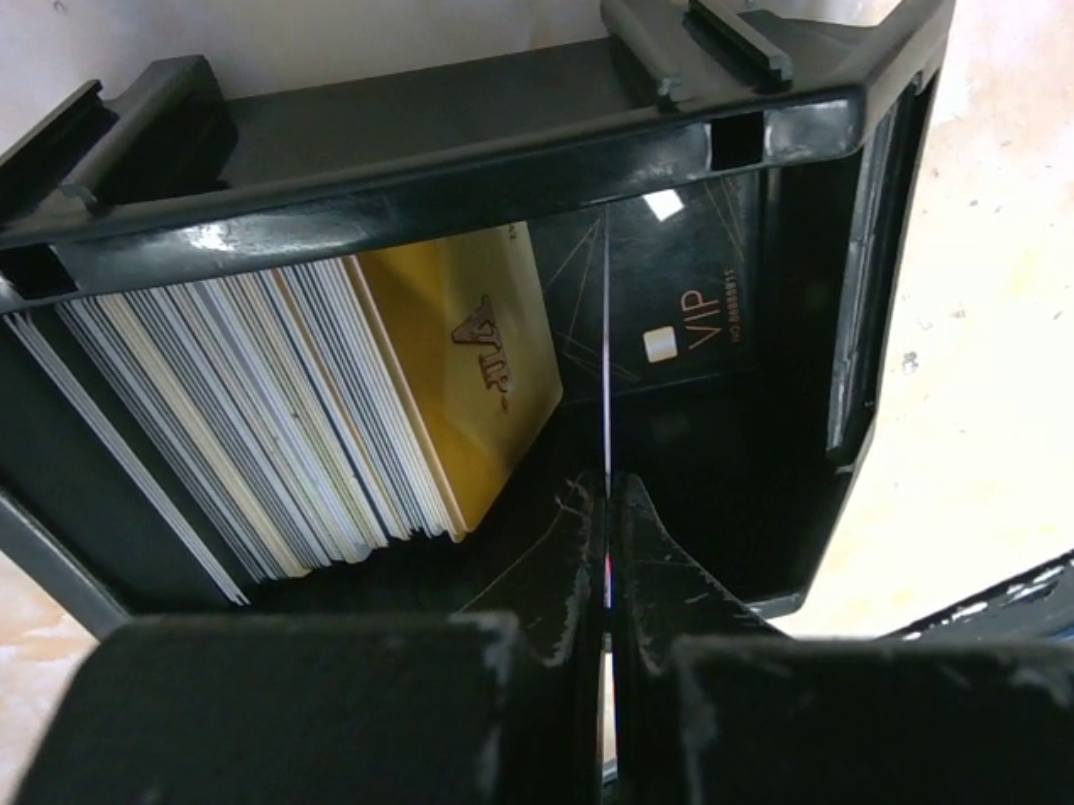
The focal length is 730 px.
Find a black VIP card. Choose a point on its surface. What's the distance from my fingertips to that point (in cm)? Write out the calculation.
Where the fingertips would meet: at (610, 494), depth ≈ 14.9 cm
Black VIP card: at (685, 229), depth ≈ 18.5 cm
Forward = object depth - fingertip depth = 18.5 - 14.9 = 3.6 cm
Right of the fingertips ≈ 1.9 cm
Down from the fingertips ≈ -6.2 cm
Straight-line distance = √(forward² + right² + down²) = √(3.6² + 1.9² + (-6.2)²) = 7.4 cm
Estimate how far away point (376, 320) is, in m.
0.134
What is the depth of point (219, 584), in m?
0.163
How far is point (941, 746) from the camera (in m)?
0.030
